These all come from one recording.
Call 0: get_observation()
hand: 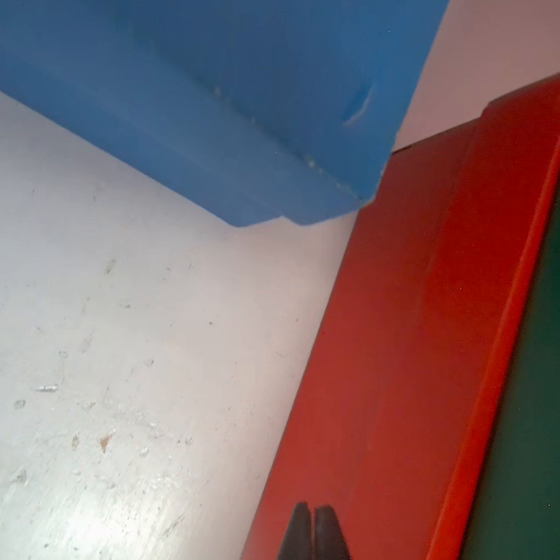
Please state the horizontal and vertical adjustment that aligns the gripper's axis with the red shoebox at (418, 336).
Lining the jaws up with the red shoebox at (418, 336) requires a translation of 44 mm right and 15 mm up.
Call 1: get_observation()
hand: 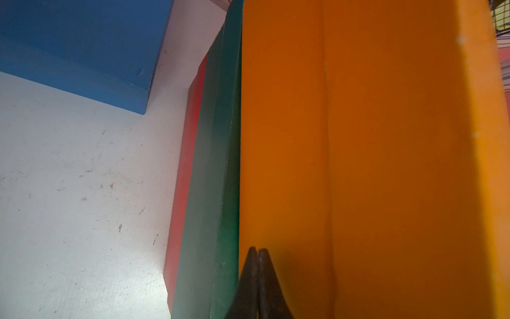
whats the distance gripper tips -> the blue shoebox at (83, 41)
From the end effector fingertips to the blue shoebox at (83, 41) it is 260 mm.
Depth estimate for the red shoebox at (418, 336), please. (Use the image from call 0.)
From the look of it, the red shoebox at (418, 336) is 148 mm from the camera.
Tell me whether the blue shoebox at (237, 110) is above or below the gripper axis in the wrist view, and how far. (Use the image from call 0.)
In the gripper's frame, the blue shoebox at (237, 110)'s up/down displacement from the approach line is 90 mm up.
